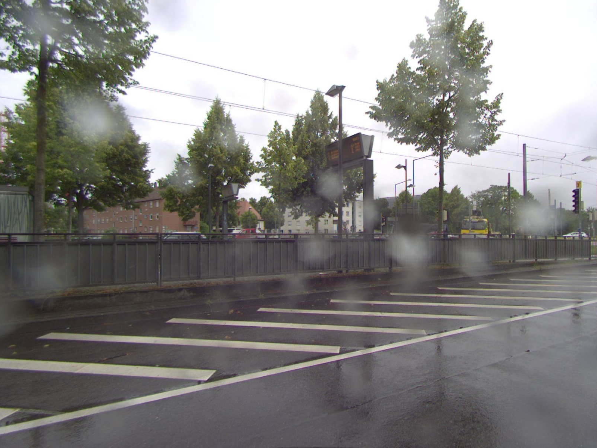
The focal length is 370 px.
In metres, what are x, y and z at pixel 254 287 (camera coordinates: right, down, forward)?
(-0.90, 1.24, 7.57)

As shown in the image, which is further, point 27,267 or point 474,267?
point 474,267

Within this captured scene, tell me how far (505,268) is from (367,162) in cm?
635

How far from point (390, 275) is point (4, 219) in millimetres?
15968

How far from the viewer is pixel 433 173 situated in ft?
37.6

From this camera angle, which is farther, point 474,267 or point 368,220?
point 474,267

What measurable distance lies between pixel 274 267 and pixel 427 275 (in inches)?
172

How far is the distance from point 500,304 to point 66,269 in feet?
25.3

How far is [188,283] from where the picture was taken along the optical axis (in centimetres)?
708

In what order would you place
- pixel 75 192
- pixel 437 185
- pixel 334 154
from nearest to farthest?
pixel 334 154, pixel 437 185, pixel 75 192

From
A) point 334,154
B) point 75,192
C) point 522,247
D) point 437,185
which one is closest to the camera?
point 334,154

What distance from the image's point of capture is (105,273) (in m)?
6.47

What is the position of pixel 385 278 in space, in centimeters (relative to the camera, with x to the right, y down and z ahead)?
(220, 133, 922)

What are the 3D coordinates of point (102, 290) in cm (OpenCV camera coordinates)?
(-326, 107, 630)

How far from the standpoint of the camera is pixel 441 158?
37.0 feet

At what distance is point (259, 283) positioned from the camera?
7.68 metres

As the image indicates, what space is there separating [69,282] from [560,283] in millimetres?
10967

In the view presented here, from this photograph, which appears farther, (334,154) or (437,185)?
(437,185)

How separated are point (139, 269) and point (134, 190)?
77.5ft

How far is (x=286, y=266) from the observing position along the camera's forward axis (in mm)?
8115

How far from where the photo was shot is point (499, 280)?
31.6ft

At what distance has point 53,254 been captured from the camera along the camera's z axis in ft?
20.0

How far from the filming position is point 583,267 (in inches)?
508
